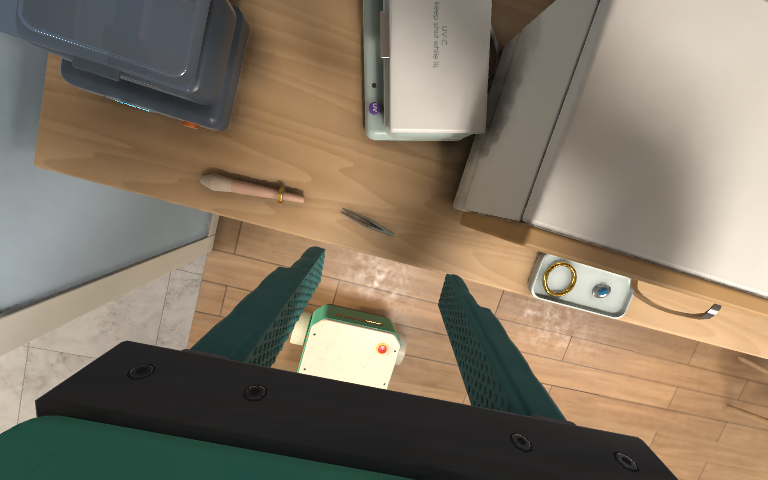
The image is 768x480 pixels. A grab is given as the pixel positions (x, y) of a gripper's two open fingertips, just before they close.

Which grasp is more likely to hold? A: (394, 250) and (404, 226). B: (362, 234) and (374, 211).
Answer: B

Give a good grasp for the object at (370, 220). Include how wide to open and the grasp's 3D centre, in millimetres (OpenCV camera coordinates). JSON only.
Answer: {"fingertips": [[361, 233], [373, 211]], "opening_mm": 39, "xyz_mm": [-26, -27, 479]}

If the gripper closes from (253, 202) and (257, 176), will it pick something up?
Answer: Yes

